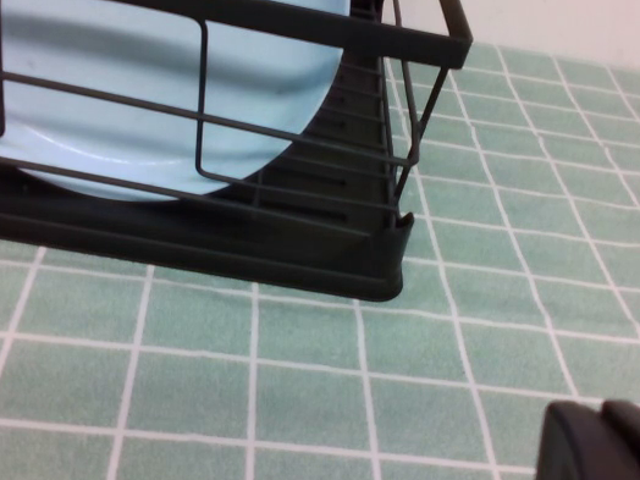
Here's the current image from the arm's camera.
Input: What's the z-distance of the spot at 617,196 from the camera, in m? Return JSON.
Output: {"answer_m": 0.475}
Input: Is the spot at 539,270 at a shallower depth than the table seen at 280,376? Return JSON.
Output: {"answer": false}
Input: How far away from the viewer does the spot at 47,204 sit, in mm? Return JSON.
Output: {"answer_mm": 342}
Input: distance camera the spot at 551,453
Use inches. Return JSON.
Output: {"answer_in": 4.3}
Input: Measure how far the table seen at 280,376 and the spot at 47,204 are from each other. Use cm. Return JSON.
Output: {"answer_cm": 13.8}
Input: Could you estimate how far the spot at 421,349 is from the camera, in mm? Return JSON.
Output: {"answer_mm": 339}
